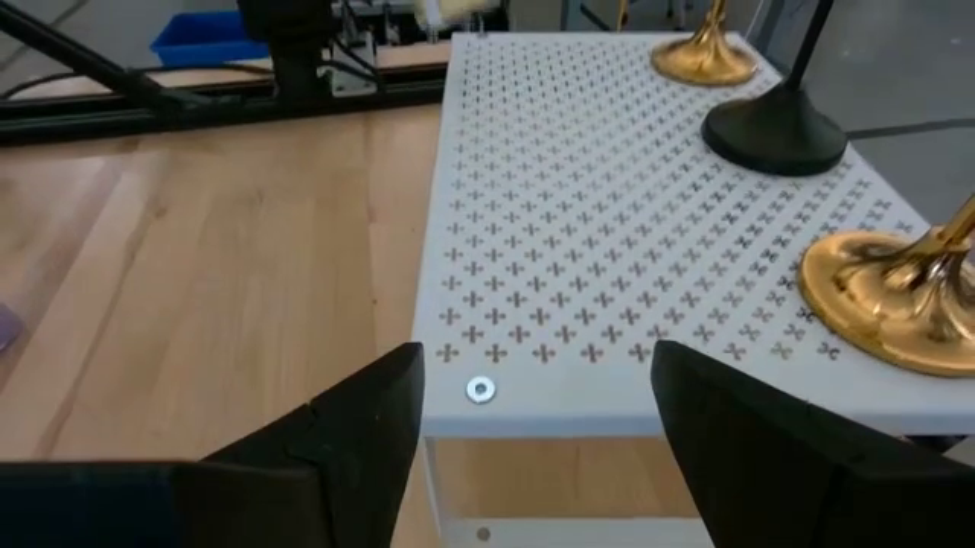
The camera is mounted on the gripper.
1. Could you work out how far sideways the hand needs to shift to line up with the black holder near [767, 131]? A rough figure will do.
12 cm to the right.
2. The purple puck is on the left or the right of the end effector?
Left.
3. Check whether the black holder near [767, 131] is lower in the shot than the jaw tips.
No.
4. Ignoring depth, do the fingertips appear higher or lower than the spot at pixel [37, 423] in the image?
Higher.
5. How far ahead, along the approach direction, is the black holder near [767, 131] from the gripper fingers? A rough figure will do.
15 cm.
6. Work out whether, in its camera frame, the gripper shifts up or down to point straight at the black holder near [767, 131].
Up.
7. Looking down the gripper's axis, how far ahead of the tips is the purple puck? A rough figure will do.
21 cm.
